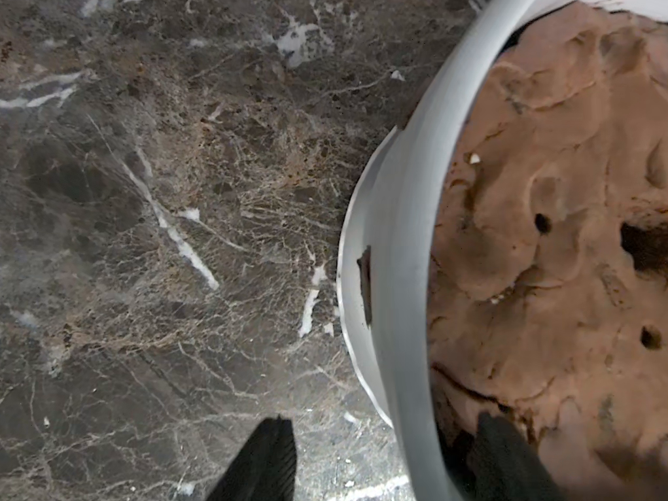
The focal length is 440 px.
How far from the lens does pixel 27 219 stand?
0.263 m

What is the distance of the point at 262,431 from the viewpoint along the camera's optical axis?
0.315ft

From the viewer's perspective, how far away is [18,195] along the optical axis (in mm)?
263

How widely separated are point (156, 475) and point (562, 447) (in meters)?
0.220

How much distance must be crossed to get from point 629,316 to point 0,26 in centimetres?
33.5

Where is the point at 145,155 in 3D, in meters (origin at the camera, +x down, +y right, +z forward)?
(-0.052, -0.105, 0.260)

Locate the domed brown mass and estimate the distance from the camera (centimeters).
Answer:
[650, 248], 13.6 centimeters

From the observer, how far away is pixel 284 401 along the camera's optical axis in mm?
267

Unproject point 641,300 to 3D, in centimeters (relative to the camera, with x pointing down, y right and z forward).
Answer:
(1.5, 9.8, 13.2)

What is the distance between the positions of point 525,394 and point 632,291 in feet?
0.152

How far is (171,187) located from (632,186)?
229 mm

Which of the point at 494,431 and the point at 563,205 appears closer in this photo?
the point at 494,431

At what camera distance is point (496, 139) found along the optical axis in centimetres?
13.1

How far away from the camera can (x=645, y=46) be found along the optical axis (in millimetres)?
127

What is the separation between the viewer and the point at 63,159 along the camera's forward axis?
0.261m

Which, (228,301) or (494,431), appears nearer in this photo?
(494,431)

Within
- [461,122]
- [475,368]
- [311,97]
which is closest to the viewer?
[461,122]

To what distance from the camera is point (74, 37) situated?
0.843 ft
